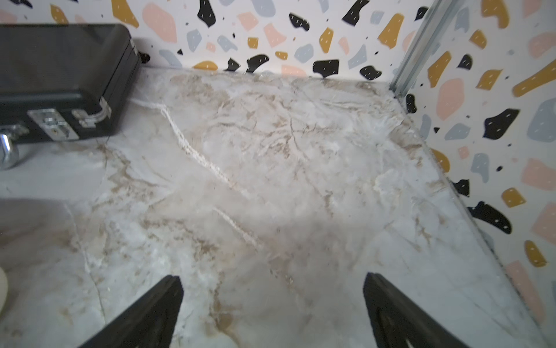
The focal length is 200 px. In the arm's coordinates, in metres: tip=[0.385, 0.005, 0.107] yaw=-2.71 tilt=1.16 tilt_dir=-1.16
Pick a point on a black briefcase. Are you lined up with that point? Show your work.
Black briefcase: at (68, 68)
Going straight down, the gripper lands at: (268, 311)
Gap right in the picture ≈ -0.259 m
Gap up in the picture ≈ 0.225 m
Picture right, in the arm's axes = (cos(yaw), sin(yaw)) = (cos(-2.71), sin(-2.71)) = (-0.908, -0.418)
Picture up, in the arm's axes = (-sin(yaw), cos(yaw)) = (0.418, -0.908)
Move = gap right · picture right + gap up · picture up = -0.259 · (-0.908, -0.418) + 0.225 · (0.418, -0.908) = (0.329, -0.096) m
Goal = tip + move = (0.385, 0.005) + (0.329, -0.096) = (0.714, -0.091) m
Length of the move = √(0.329² + (-0.096)²) = 0.343 m
Lined up (within 0.02 m)? 0.343 ≥ 0.02, so no
